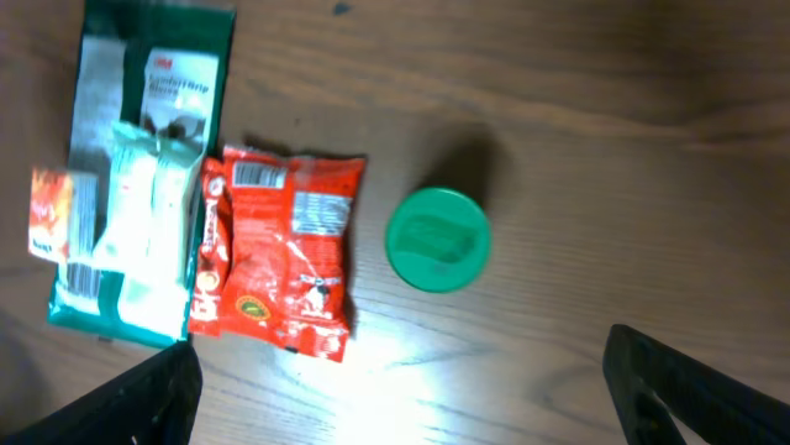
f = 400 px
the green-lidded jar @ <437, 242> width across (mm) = 63
